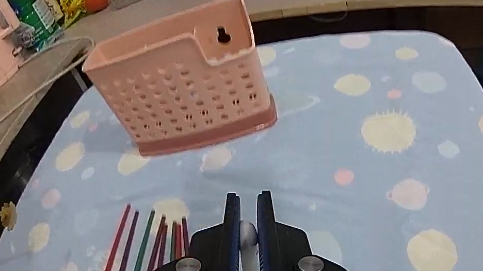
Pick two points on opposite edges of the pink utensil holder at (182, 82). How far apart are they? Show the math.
Actual size: about 15.8 cm
Opposite edges: (158, 21), (200, 147)
Size in the image = sqrt((200 - 158)^2 + (147 - 21)^2) = 133 px
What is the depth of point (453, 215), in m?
0.237
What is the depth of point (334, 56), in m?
0.447
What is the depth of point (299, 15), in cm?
54.1
